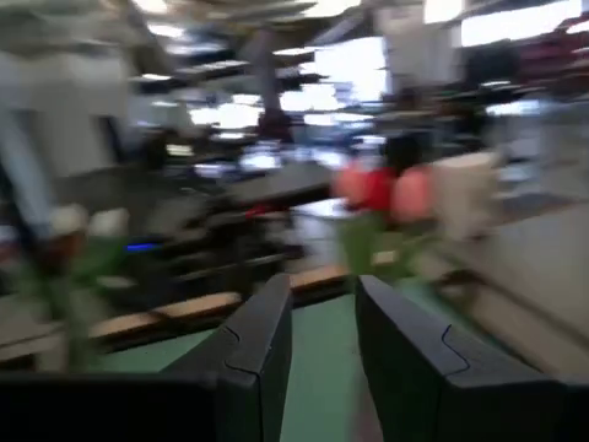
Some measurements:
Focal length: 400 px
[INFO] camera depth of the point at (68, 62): 4.2 m
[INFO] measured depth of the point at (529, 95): 4.1 m
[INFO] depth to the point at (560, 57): 3.9 m
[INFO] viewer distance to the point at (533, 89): 4.1 m
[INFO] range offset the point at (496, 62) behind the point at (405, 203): 3.8 m
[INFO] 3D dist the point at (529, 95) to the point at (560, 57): 0.4 m
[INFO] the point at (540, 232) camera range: 2.9 m
